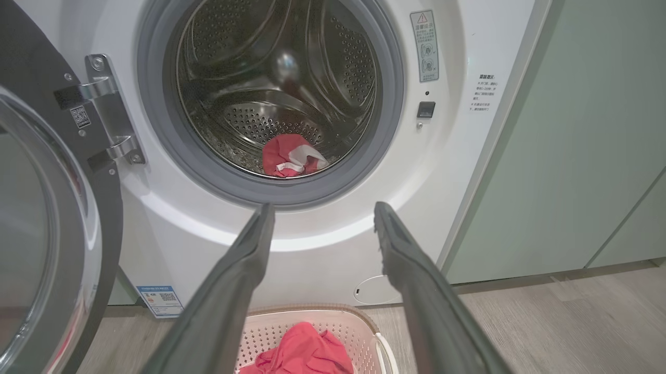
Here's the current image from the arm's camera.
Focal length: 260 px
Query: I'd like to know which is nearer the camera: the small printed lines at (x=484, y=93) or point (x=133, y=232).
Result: The small printed lines at (x=484, y=93).
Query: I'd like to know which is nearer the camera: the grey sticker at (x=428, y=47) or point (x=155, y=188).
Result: The grey sticker at (x=428, y=47).
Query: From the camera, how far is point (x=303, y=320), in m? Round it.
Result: Roughly 0.48m.
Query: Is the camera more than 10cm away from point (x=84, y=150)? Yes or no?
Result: Yes.
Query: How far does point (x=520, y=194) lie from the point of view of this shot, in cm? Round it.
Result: Roughly 45cm.
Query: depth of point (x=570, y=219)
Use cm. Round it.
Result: Roughly 51cm.
